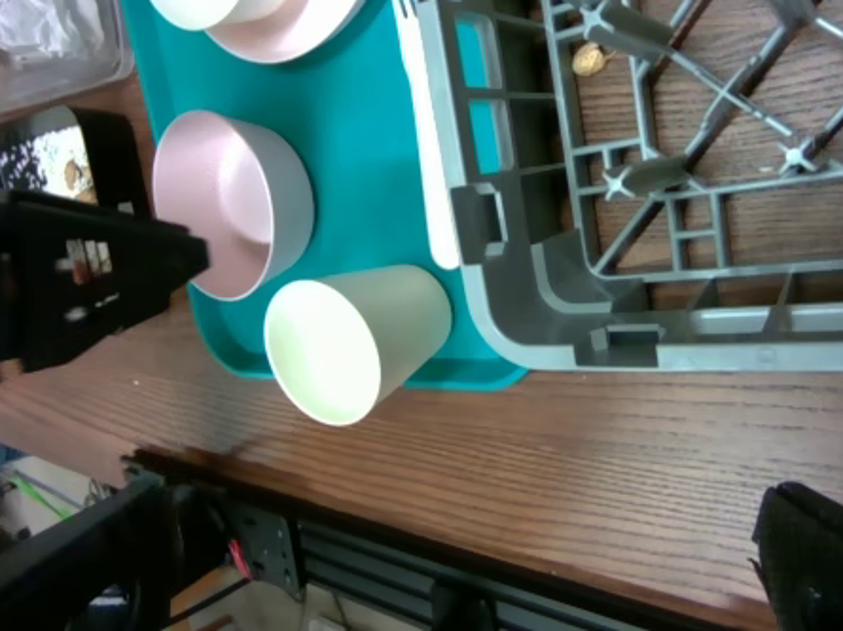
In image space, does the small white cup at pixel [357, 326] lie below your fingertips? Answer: No.
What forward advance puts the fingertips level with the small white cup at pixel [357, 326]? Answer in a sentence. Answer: Along where the gripper points, the separation between its tips and the small white cup at pixel [357, 326] is 18.5 cm.
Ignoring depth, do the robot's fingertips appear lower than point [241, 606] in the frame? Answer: No.
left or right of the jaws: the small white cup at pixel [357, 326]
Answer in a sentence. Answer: Horizontally, the small white cup at pixel [357, 326] is offset from the gripper to the left.
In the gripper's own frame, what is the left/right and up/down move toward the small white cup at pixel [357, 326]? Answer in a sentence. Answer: To line the gripper up with the small white cup at pixel [357, 326] in its own frame, it should move 5.3 cm left and 6.7 cm down.
